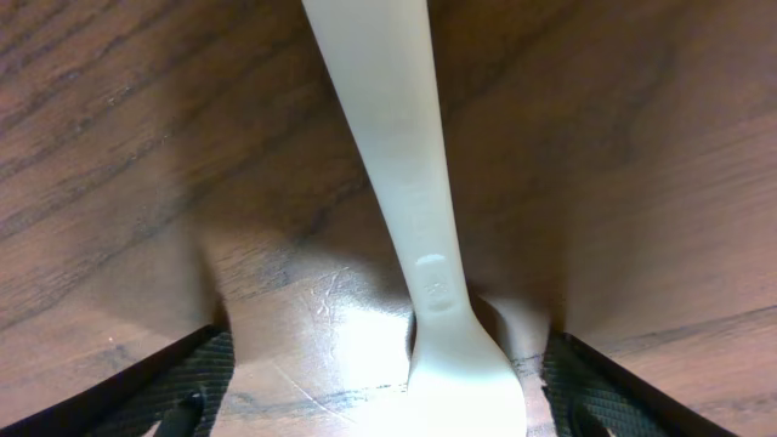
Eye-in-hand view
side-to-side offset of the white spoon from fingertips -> right 0.018 metres
